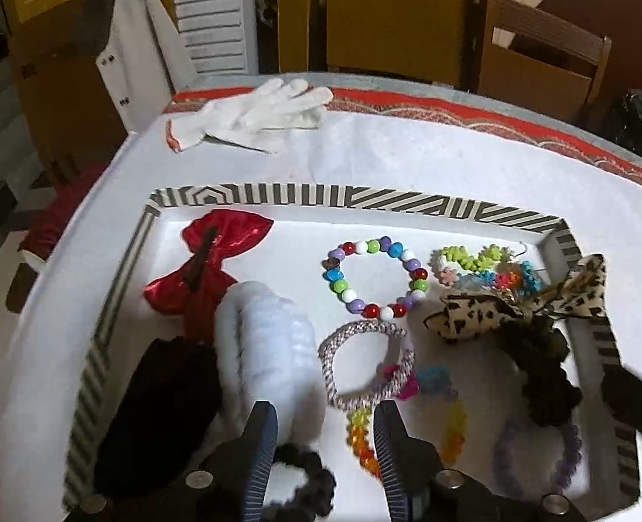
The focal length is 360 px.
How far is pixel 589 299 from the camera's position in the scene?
0.662 ft

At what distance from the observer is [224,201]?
26.2cm

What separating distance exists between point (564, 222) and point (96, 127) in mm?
1002

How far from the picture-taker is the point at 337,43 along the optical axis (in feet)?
2.582

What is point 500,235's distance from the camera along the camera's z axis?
272 mm

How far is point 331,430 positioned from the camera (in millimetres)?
182

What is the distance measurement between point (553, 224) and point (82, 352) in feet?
1.229

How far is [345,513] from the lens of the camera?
0.502 feet

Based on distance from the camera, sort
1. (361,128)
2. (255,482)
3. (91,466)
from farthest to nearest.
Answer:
(361,128), (91,466), (255,482)

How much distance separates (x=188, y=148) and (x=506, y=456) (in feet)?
1.261

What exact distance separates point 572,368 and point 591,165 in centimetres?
35.1

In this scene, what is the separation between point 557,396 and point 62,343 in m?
0.335

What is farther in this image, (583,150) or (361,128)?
(583,150)

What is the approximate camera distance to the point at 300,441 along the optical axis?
0.166 metres

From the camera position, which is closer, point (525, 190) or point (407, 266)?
point (407, 266)

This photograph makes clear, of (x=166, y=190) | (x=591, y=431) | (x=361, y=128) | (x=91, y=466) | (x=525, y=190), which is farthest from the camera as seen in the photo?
(x=361, y=128)

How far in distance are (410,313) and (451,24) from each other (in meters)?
0.817

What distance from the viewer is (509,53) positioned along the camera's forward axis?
2.170 ft

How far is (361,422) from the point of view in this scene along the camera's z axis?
0.183 m

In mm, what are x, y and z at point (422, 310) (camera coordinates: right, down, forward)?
(67, 32, 231)

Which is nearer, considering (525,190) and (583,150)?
(525,190)

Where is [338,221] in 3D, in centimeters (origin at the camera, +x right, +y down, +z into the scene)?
(1.3, -3.0, 27.3)

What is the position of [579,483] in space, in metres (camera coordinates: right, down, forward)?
(0.169, 0.134, 0.153)
